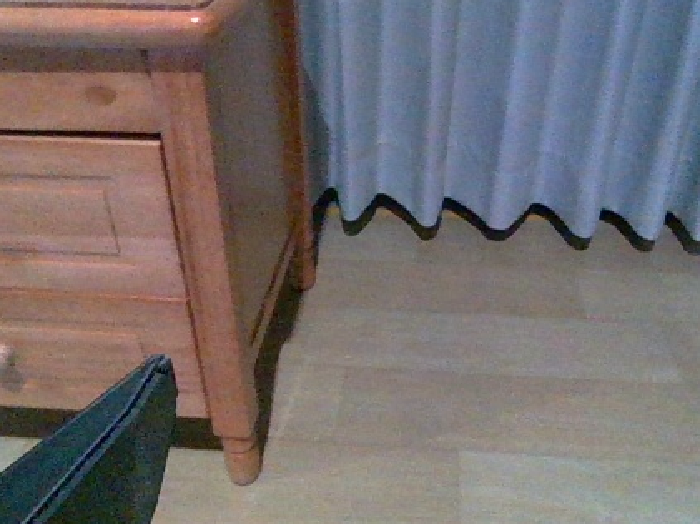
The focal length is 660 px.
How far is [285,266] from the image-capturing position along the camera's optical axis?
798 mm

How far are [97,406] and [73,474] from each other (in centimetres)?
1.3

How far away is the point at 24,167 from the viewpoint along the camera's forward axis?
51.3 cm

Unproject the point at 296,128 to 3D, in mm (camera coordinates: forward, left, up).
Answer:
(815, 65, 164)

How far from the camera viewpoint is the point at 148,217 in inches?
20.29

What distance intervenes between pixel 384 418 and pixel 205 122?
46.9 centimetres

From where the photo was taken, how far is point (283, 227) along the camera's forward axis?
75.7 centimetres

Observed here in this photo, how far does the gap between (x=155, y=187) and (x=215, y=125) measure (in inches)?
2.56

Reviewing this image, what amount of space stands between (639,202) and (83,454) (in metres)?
1.113

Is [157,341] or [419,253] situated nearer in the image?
[157,341]

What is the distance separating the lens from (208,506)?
28.06 inches

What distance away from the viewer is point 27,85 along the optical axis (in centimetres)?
47.4

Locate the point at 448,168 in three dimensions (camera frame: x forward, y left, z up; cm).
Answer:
(108.5, -16.3, 15.5)

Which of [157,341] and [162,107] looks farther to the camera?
[157,341]

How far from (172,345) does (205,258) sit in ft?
0.331

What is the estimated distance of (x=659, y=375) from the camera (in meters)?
0.864

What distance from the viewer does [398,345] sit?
3.037 ft

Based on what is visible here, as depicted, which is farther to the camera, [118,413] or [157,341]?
[157,341]

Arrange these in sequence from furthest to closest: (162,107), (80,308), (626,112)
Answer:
(626,112) > (80,308) > (162,107)

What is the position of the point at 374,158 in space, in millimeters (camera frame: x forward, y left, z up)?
(1079, -41, 169)

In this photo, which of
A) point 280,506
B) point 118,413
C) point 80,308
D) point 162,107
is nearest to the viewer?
point 118,413

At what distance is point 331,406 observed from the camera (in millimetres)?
829

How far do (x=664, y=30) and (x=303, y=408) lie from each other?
72.3 cm
